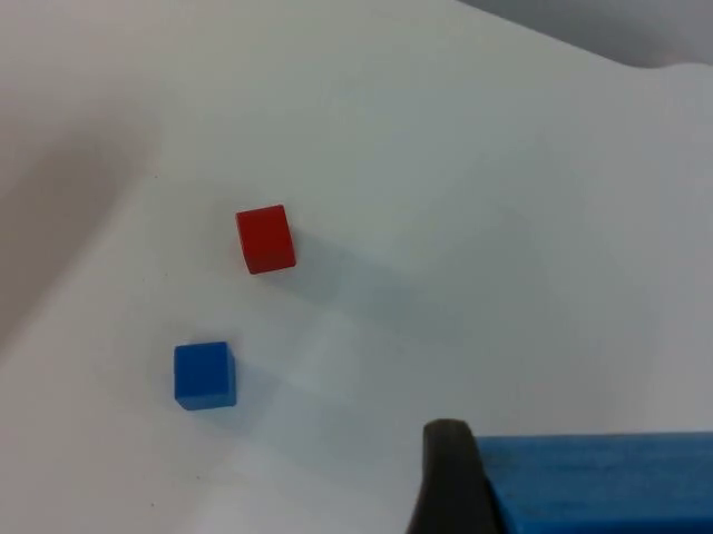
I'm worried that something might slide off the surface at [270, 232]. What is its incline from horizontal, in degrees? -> ~4 deg
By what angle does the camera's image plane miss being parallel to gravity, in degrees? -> ~65 deg
